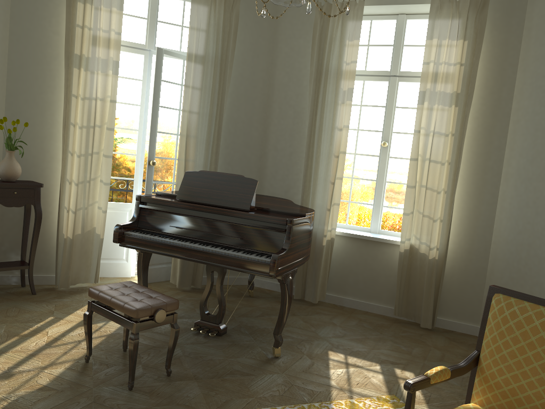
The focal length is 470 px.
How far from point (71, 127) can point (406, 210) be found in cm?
361

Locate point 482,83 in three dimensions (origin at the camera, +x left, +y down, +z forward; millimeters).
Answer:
(-2149, -1231, 4819)

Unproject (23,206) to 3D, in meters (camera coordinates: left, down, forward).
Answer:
(2.61, 0.02, 4.94)

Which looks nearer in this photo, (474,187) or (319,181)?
(474,187)

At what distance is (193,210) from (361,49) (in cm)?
302

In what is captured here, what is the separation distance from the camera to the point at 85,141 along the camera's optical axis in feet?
16.1

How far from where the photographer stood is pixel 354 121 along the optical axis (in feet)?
18.6

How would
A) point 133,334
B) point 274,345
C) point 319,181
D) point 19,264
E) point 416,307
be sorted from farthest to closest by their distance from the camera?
1. point 319,181
2. point 416,307
3. point 19,264
4. point 274,345
5. point 133,334

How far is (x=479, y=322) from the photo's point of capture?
493cm

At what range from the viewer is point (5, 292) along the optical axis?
4.71m

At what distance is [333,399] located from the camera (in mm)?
3258

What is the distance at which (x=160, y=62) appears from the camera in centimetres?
526

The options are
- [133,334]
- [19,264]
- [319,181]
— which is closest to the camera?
[133,334]

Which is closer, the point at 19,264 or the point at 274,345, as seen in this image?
the point at 274,345

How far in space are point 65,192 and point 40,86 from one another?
1.11 meters

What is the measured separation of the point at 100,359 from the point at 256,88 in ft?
11.6

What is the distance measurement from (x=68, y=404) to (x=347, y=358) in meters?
2.19

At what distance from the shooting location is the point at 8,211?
4.89 m

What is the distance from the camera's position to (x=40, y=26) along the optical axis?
4.79m

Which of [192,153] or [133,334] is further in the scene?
[192,153]

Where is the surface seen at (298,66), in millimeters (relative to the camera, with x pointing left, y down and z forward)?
(-306, -1631, 5595)

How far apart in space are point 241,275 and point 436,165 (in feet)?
8.74

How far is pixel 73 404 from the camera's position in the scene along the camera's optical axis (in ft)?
9.35
